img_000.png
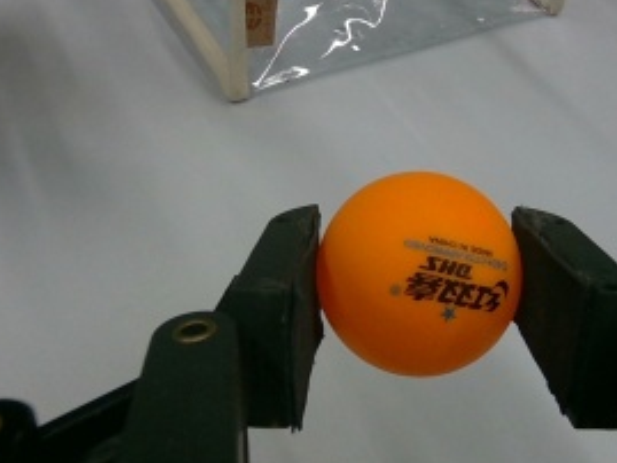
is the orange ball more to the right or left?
right
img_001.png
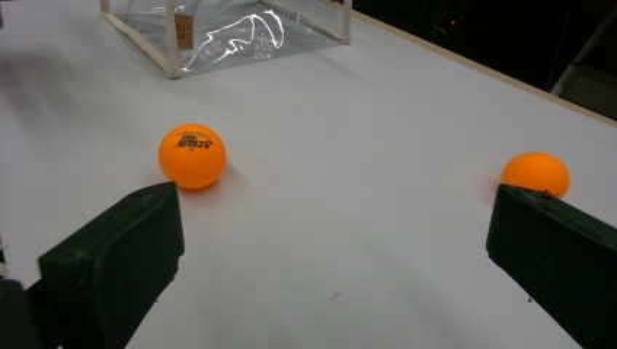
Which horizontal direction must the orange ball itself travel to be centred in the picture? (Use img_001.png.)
right
